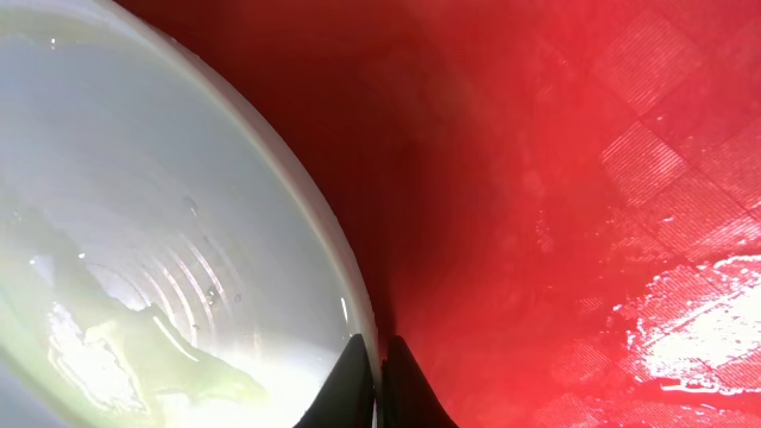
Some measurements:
What's the left-right and up-down distance between where the gripper is pointing and the tray at x=697, y=350?
66 mm to the right, 13 mm up

What's the depth to the tray at x=697, y=350?
Approximately 78 mm

